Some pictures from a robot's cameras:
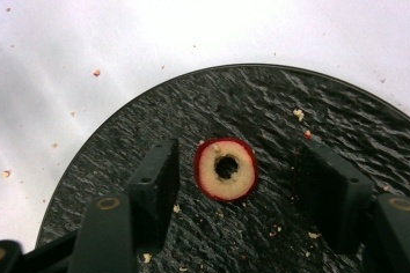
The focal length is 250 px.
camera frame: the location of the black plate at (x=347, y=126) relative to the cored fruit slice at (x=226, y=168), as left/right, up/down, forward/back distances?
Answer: right by 5.4 cm, up by 1.9 cm, back by 0.2 cm
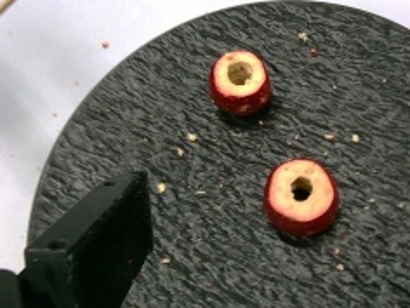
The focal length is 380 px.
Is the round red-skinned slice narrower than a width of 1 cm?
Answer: no
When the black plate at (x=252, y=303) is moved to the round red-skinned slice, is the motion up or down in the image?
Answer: up
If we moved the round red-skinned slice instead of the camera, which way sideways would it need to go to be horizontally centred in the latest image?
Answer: left
